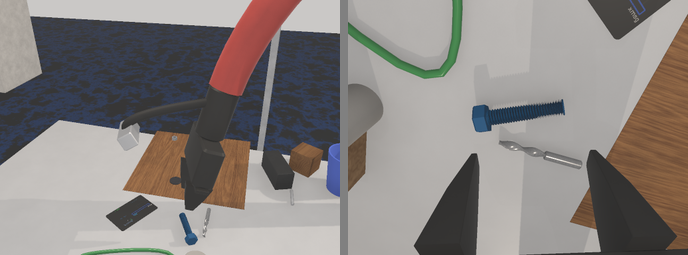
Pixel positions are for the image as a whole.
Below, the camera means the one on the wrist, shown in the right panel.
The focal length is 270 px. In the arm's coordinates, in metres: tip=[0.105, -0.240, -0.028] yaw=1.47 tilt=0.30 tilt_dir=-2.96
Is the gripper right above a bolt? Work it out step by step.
Bolt: at (512, 114)
Going straight down, the gripper lands at: (534, 116)
Gap right in the image: about -0.015 m
Gap up in the image: about 0.001 m
Image right, in the arm's axes = (cos(yaw), sin(yaw)) = (cos(1.47), sin(1.47)) = (0.101, 0.995)
Image up, in the arm's axes = (-sin(yaw), cos(yaw)) = (-0.995, 0.101)
Move = gap right * image right + gap up * image up = -0.015 * (0.101, 0.995) + 0.001 * (-0.995, 0.101) = (-0.003, -0.015) m
Goal = tip + move = (0.105, -0.240) + (-0.003, -0.015) = (0.102, -0.255) m
Distance to move = sqrt((-0.003)^2 + (-0.015)^2) = 0.015 m
Lined up (within 0.02 m)? 0.015 < 0.02, so yes
